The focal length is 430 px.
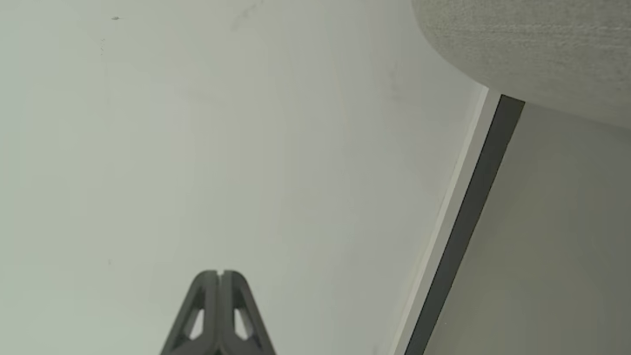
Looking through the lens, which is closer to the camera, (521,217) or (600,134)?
(600,134)

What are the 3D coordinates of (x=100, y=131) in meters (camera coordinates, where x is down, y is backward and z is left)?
(-0.069, -0.574, 0.300)

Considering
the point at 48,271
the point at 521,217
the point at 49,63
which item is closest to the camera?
the point at 49,63

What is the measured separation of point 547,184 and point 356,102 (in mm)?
286

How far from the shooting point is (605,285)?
1.828 ft

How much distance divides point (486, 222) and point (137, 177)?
0.567 meters

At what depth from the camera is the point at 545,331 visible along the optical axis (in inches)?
24.41

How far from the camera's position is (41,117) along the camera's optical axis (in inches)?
21.54

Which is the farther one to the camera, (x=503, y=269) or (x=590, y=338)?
(x=503, y=269)

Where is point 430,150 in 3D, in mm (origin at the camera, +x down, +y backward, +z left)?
(-37, -721, -170)

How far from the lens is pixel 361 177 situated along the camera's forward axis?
2.309ft

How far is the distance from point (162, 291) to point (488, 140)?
1.871 ft

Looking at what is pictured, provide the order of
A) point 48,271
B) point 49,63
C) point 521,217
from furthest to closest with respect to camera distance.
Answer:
point 521,217, point 48,271, point 49,63

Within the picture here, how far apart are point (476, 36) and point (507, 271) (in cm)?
49.0

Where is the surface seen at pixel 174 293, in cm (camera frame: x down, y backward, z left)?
(19.4, -68.2, 23.8)

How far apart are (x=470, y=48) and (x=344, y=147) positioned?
35.1 cm

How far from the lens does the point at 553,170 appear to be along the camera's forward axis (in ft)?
2.161

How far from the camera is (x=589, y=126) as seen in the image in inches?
24.33

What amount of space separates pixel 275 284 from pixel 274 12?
1.369 ft

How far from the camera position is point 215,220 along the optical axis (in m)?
0.661

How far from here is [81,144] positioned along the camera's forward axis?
0.572 meters

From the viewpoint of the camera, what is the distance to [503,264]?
0.714 m
